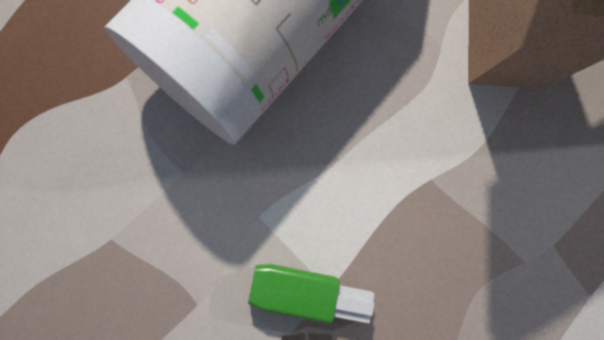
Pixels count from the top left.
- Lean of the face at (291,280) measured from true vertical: 89°
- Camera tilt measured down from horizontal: 82°
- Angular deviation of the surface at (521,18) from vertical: 0°
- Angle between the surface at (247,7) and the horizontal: 19°
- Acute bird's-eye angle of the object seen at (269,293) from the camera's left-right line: 11°
